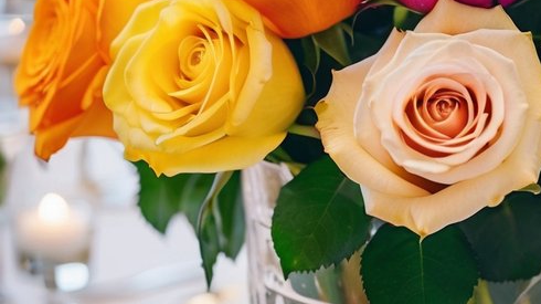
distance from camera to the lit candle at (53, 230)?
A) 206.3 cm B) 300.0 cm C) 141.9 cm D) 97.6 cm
C

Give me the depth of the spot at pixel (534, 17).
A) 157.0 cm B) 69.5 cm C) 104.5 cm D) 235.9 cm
C

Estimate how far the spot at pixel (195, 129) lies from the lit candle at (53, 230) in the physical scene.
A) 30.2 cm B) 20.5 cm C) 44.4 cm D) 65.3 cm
C

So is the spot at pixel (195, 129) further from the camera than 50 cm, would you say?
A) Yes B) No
A

